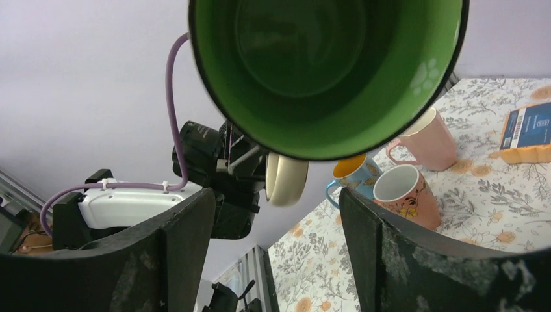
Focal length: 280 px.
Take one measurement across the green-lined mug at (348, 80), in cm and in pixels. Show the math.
Physical size ≈ 9.1 cm
Opposite edges: (203, 80), (445, 80)
Apparent size = 445 - 203 = 242 px
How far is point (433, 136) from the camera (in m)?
0.505
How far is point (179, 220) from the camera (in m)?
0.098
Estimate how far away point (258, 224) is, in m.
0.838
